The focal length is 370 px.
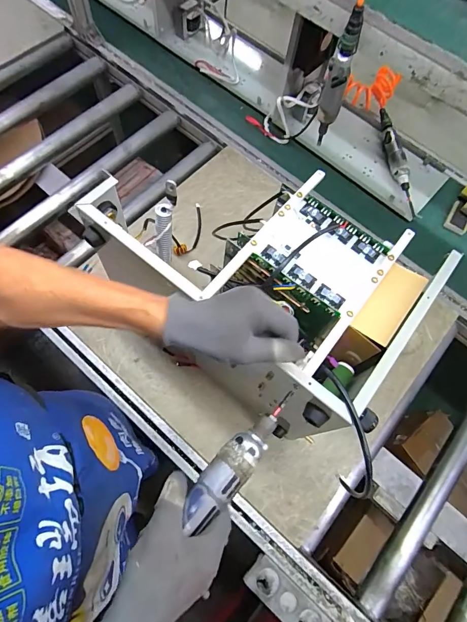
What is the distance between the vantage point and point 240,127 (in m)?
0.99

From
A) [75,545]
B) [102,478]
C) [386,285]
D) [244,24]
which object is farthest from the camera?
[244,24]

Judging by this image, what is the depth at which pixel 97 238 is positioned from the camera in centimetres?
52.3

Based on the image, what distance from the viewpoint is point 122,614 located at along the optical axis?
30.0cm

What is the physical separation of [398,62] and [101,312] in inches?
23.51

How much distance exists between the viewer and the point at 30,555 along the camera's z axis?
0.29 m

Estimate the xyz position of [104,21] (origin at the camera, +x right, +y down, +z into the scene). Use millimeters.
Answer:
(-394, -888, 1135)

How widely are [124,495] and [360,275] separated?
1.442 feet

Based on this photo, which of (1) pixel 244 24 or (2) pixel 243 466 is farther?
(1) pixel 244 24

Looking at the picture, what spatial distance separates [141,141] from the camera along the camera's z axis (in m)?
0.99

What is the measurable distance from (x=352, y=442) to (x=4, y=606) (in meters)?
0.60

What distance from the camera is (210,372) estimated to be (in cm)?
74.5

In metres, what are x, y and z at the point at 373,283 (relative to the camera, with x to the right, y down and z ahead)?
(0.189, -0.037, 0.498)

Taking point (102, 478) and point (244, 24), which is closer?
point (102, 478)

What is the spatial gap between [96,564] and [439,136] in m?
1.17

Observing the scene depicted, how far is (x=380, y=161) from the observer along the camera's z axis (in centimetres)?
93.9

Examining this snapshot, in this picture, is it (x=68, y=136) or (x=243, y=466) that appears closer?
(x=243, y=466)

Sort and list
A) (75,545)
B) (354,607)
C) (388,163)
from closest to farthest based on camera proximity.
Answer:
(75,545)
(354,607)
(388,163)

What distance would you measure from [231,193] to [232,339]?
0.62 m

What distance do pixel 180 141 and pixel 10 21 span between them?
1.926 feet

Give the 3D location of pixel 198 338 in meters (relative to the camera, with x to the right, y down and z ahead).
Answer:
(-0.035, 0.028, 0.372)

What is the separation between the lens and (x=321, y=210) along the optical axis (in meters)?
0.54

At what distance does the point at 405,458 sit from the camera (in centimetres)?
104.8
